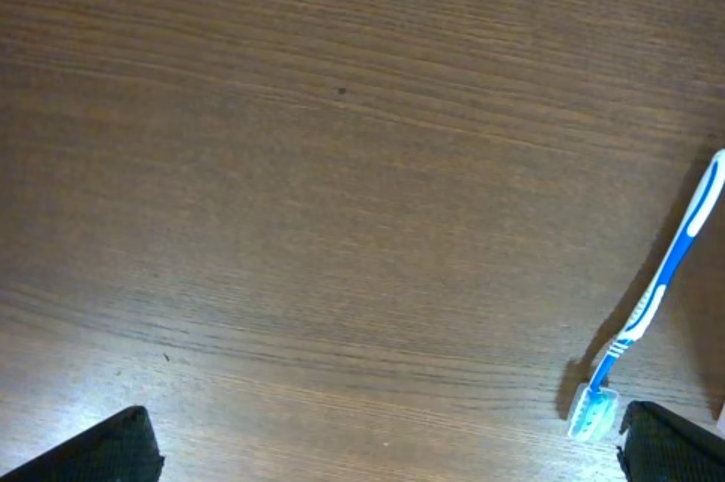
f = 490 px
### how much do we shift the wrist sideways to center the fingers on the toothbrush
right: 4.8 in

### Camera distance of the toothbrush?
11.9 in

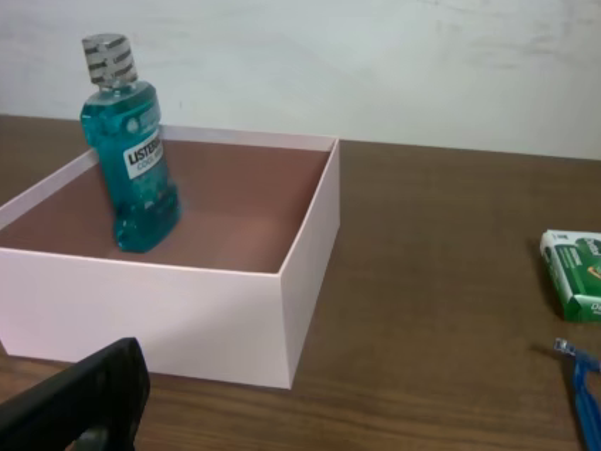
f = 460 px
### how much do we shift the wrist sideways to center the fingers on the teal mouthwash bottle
left: 7.3 in

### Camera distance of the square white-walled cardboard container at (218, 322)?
10.2 in

